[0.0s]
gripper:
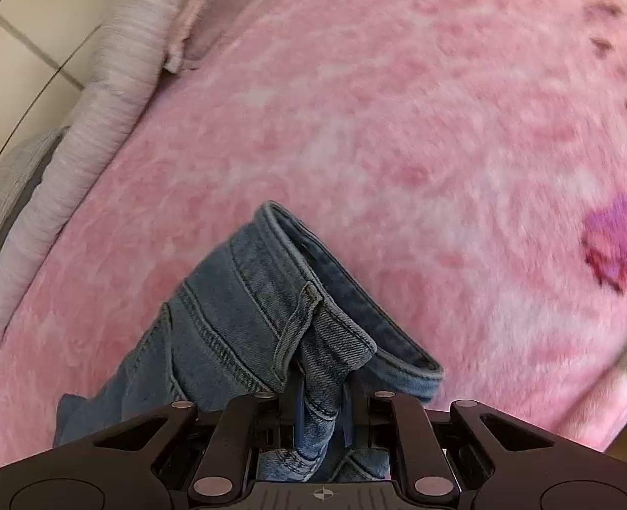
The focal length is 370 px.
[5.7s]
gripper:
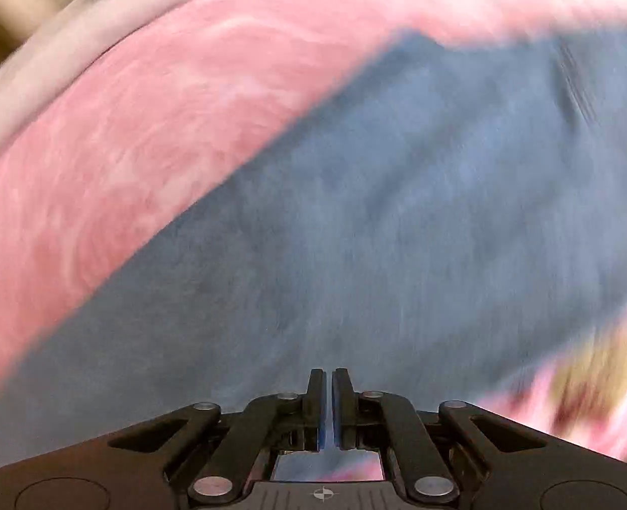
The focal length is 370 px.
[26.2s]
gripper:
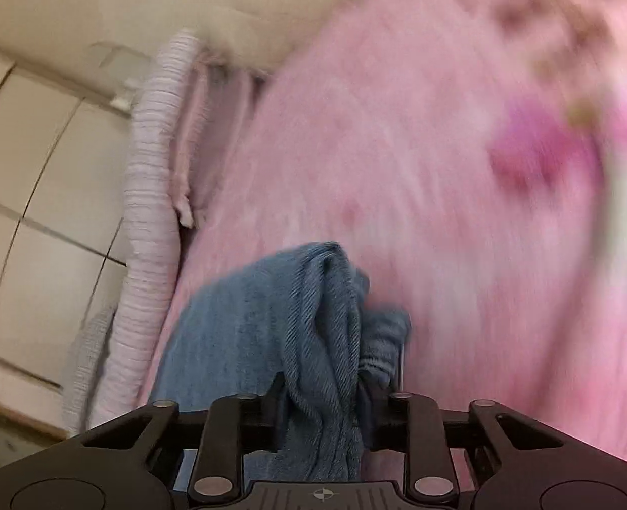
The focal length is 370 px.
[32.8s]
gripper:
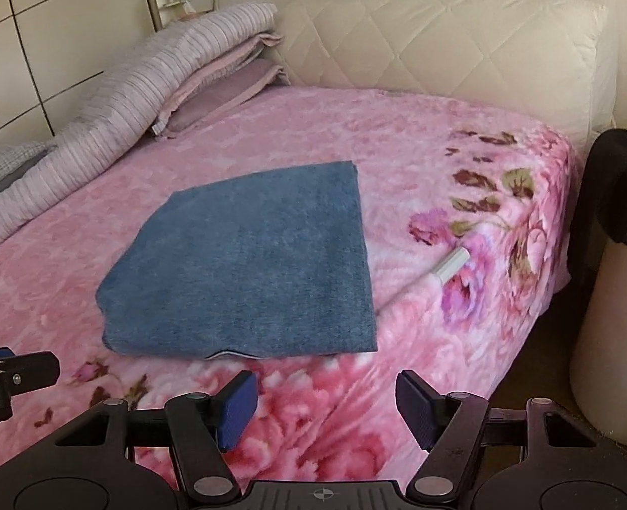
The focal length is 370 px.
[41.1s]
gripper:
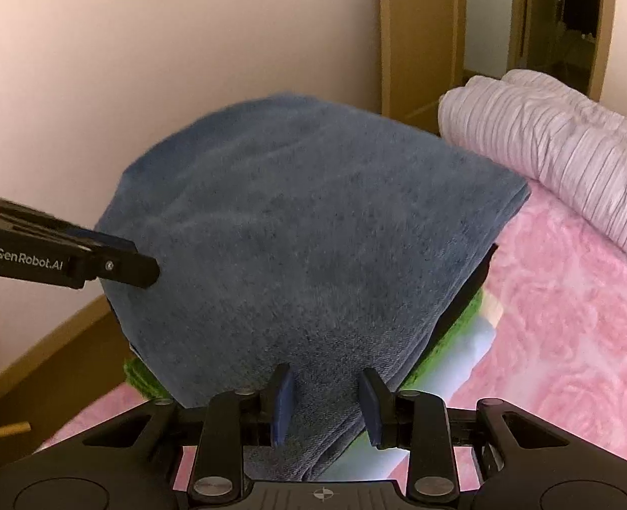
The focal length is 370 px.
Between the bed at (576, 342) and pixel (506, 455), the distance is 44.4 cm.
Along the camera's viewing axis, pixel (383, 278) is 17.2 cm out.
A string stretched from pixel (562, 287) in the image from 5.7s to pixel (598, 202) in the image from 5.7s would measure 6.7 cm.
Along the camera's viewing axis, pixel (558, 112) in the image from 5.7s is 21.9 cm out.
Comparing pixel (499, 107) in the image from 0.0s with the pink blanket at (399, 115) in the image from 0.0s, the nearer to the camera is pixel (499, 107) in the image from 0.0s.
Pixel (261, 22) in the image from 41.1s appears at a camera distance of 104.2 cm.
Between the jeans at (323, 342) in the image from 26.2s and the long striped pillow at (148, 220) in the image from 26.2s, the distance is 77.1 cm.
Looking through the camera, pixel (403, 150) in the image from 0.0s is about 29.6 cm away.
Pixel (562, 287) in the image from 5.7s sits 17.1 cm from the camera.
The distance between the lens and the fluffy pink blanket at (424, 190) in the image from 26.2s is 21.5 cm.
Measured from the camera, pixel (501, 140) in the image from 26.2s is 17.3 cm away.
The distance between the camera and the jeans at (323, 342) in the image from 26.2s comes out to 12.6 cm.
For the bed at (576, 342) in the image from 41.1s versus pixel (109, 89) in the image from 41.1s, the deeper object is pixel (109, 89) in the image from 41.1s.
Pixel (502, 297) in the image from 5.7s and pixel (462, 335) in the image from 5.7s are 3.0 cm apart.
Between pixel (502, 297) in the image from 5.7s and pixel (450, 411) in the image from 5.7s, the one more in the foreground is pixel (450, 411) in the image from 5.7s.
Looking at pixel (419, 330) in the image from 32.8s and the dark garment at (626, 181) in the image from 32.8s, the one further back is the dark garment at (626, 181) in the image from 32.8s.
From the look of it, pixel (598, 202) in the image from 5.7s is 18.3 cm from the camera.
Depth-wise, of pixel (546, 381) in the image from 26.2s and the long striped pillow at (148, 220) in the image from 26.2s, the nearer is pixel (546, 381) in the image from 26.2s.
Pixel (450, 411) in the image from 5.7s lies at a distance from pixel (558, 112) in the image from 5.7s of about 24.7 cm.
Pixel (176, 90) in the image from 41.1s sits 98.4 cm from the camera.
